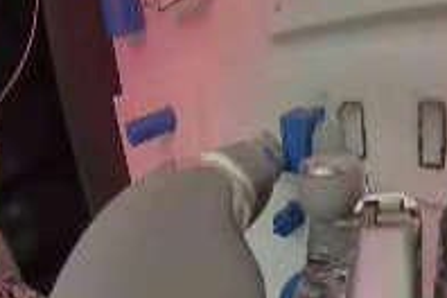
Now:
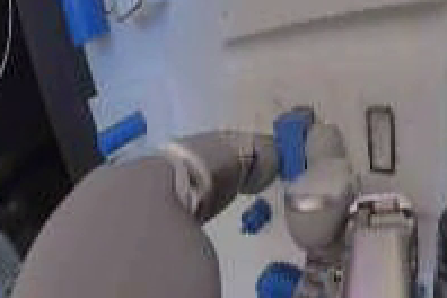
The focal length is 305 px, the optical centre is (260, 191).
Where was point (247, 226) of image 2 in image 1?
[278, 229]
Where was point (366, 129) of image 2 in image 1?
[417, 123]
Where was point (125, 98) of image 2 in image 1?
[155, 93]
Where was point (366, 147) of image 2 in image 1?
[416, 141]
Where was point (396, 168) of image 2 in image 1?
[445, 163]
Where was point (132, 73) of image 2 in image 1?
[165, 69]
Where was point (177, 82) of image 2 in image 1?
[215, 78]
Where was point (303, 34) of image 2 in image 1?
[357, 31]
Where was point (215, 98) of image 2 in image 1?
[256, 94]
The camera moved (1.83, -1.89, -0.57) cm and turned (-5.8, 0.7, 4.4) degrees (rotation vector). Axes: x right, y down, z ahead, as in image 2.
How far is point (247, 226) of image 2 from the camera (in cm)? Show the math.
Same point in image 1: (278, 229)
Lens distortion: too large to triangulate
Depth by eye ≈ 19.2 cm
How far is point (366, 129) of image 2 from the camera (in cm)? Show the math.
Same point in image 1: (417, 123)
Lens distortion: too large to triangulate
Depth by eye ≈ 12.2 cm
